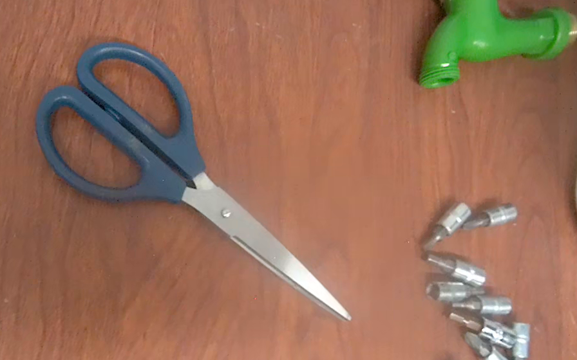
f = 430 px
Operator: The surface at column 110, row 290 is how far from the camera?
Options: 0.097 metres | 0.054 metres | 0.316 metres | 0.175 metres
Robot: 0.175 metres
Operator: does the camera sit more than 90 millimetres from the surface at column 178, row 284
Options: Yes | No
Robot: Yes
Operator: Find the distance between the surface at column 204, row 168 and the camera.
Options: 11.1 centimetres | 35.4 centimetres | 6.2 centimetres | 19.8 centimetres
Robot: 19.8 centimetres
